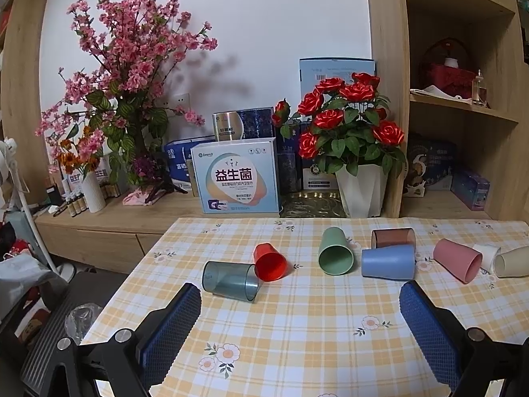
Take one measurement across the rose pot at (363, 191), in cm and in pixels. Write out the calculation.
Actual span ≈ 13.2 cm
Edges: (340, 193), (385, 189)
Apparent span = √((385 − 340)² + (193 − 189)²) = 45 px
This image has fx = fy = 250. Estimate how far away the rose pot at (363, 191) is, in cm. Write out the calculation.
Depth = focal length × actual span / apparent span = 250 × 13.2 / 45 = 73.3 cm
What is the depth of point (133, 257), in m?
0.822
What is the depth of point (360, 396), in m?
0.260
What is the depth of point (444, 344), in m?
0.067
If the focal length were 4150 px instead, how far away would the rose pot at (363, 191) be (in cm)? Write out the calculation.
Depth = focal length × actual span / apparent span = 4150 × 13.2 / 45 = 1217.3 cm
